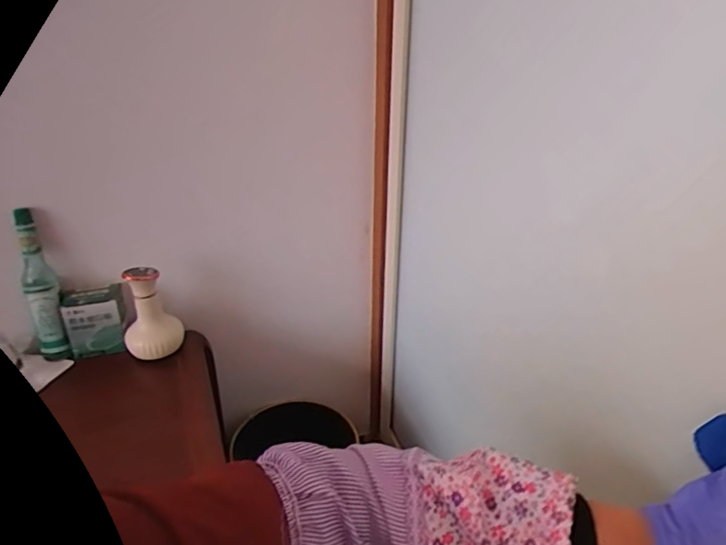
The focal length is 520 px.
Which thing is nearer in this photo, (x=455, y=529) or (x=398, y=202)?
(x=455, y=529)

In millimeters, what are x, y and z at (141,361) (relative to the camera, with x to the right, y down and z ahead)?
(-329, 133, 766)

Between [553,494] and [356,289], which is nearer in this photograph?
[553,494]

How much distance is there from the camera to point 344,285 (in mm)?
999

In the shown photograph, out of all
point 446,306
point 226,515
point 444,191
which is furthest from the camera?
point 446,306

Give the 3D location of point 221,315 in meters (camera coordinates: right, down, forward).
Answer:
(-0.259, 0.079, 0.947)

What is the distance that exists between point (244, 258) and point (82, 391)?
307 mm

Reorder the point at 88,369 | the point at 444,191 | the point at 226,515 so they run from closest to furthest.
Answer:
the point at 226,515 < the point at 88,369 < the point at 444,191

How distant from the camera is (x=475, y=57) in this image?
0.752 meters

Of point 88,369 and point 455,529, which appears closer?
point 455,529

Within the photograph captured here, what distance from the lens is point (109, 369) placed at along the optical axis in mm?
761

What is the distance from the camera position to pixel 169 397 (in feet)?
2.517

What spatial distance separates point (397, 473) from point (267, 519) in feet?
0.315

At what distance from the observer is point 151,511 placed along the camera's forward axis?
25.8 cm

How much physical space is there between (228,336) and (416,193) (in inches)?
17.63

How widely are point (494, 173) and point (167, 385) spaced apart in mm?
625

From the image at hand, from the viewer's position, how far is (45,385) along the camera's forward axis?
2.399 ft

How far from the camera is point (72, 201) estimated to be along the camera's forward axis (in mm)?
675

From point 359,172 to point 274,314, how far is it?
34.1cm

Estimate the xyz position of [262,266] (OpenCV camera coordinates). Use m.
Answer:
(-0.173, -0.010, 0.885)

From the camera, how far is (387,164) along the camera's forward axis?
34.00 inches

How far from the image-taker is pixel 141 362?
76.7cm

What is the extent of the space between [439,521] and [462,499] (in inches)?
0.86
